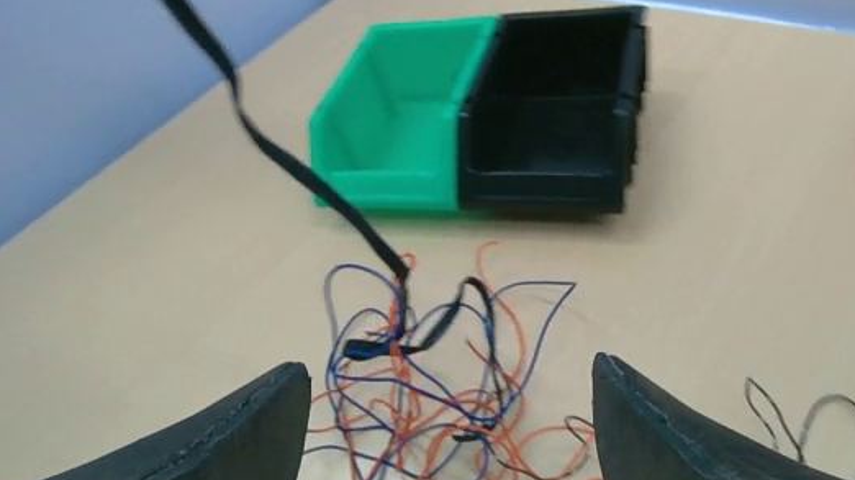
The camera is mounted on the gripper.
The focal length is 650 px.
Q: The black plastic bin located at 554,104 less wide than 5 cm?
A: no
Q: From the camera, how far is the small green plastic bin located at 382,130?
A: It's roughly 58.9 cm from the lens.
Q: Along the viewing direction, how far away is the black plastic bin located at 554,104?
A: About 57.1 cm from the camera.
